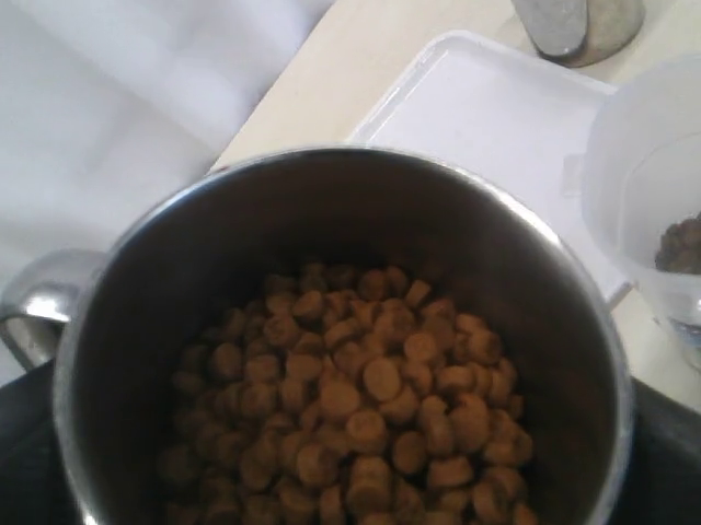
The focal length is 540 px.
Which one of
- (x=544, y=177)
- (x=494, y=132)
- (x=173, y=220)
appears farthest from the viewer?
(x=494, y=132)

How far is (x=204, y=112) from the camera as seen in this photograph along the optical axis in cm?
55.5

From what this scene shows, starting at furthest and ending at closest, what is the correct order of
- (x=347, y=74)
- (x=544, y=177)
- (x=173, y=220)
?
(x=347, y=74) > (x=544, y=177) > (x=173, y=220)

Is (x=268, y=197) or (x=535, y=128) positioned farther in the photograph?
(x=535, y=128)

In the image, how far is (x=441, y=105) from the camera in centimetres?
43.3

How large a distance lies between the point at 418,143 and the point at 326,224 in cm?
34.1

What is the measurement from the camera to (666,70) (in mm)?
167

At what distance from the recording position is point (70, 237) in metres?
0.532

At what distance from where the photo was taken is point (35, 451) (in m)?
0.065

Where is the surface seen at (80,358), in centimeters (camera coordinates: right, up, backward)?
(-3.7, -1.7, -7.5)

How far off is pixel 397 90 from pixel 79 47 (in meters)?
0.272

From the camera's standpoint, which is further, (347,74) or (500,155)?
(347,74)

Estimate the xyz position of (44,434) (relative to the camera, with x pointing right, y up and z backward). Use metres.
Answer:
(-0.037, -0.024, -0.066)

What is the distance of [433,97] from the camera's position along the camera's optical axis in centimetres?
44.2

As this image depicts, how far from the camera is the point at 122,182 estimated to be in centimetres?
53.8

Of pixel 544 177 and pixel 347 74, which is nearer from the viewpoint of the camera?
pixel 544 177

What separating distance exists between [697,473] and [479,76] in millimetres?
394

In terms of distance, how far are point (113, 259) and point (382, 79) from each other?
448mm

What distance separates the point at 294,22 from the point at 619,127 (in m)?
0.464

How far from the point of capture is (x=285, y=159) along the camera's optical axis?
0.095 meters

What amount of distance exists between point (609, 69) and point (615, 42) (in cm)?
1.7

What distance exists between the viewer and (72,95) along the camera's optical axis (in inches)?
18.71

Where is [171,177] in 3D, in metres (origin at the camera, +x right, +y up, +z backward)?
(-0.186, 0.063, -0.568)
